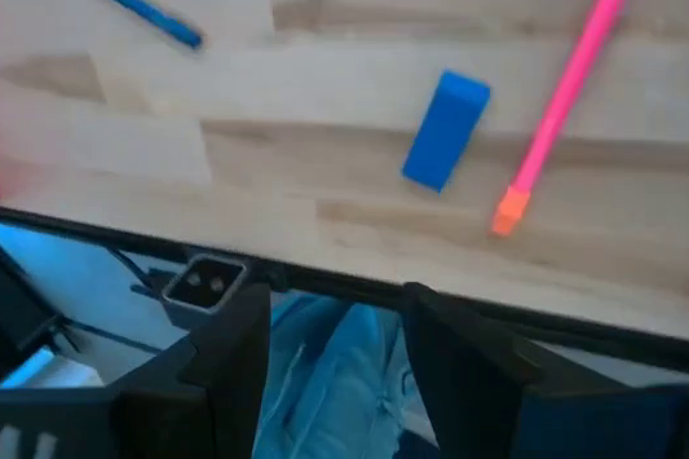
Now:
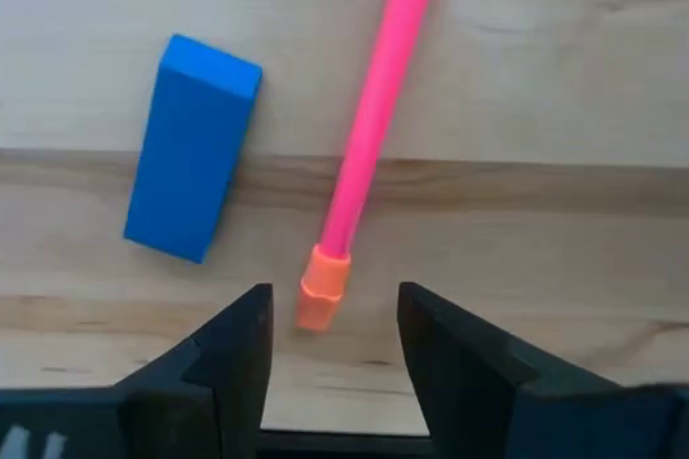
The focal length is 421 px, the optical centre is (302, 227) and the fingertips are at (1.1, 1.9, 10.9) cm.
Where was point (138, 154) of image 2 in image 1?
[416, 133]
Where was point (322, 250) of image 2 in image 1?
[513, 189]
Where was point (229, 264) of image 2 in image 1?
[456, 192]
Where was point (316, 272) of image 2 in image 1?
[508, 201]
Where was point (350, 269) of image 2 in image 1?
[529, 200]
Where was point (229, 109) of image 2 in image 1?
[470, 110]
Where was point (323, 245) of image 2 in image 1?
[515, 186]
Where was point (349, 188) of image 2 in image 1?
[535, 155]
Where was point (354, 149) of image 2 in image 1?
[541, 133]
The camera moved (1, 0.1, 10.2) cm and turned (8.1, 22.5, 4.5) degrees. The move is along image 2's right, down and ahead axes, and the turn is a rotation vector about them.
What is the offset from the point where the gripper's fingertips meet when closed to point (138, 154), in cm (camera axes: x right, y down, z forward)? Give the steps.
Match in image 1: (416, 133)
Lens distortion: small
Without the rotation = (416, 133) rotated by (-8.1, -22.5, -4.5) degrees = (242, 194)
Shift in x = 242 - 138 = 104 px
Pixels from centre = 242 - 302 = -60 px
Depth = (focal length · move right - pixels from centre · move ahead) / shift = (421 · 1 - (-60) · 10.2) / 104 = (421 - (-612)) / 104 = 1033 / 104 = 9.9 cm
Right of the camera = (x - centre x) · depth / focal length = (138 - 302) · 9.9 / 421 = -3.9 cm
Down from the camera = (y - centre y) · depth / focal length = (154 - 227) · 9.9 / 421 = -1.7 cm
From the fingertips = (right, down, depth) - fingertips = (-3.9, -1.7, 9.9) - (1.1, 1.9, 10.9) = (-5.0, -3.6, -1.0) cm
Between the fingers? no
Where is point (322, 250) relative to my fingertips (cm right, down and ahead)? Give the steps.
Match in image 1: (513, 189)
Lens distortion: small, but the parallax is too slight for a reliable depth
Depth by eye ≈ 10.2 cm
Right of the camera = (x - centre x) · depth / focal length = (322 - 302) · 10.2 / 421 = 0.5 cm
Down from the camera = (y - centre y) · depth / focal length = (250 - 227) · 10.2 / 421 = 0.6 cm
From the fingertips = (right, down, depth) - fingertips = (0.5, 0.6, 10.2) - (1.1, 1.9, 10.9) = (-0.6, -1.3, -0.7) cm
Between the fingers? maybe
